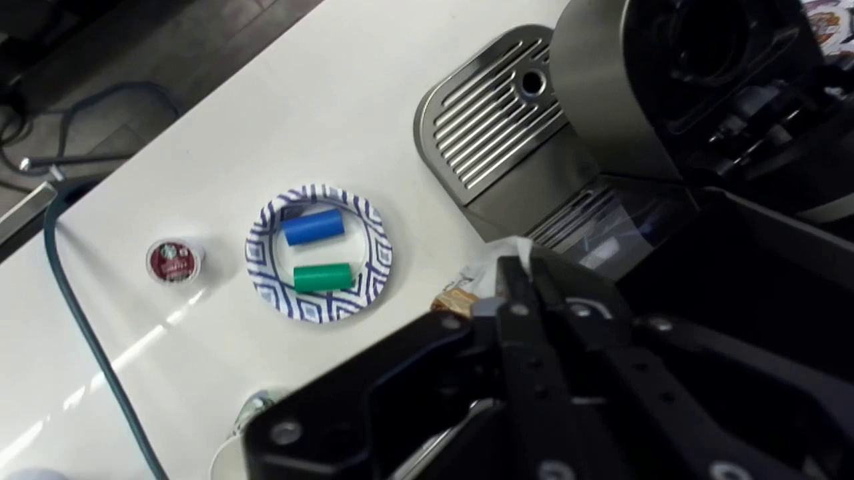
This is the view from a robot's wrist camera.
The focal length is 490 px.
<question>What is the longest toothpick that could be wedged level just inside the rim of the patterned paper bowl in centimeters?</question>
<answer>13.5</answer>
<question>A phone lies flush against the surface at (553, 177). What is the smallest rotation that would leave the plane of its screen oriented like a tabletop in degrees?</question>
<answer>12</answer>
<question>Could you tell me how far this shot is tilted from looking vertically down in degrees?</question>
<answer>16</answer>
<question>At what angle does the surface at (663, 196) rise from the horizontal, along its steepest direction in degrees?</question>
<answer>89</answer>
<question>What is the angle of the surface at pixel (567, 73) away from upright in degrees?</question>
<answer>0</answer>
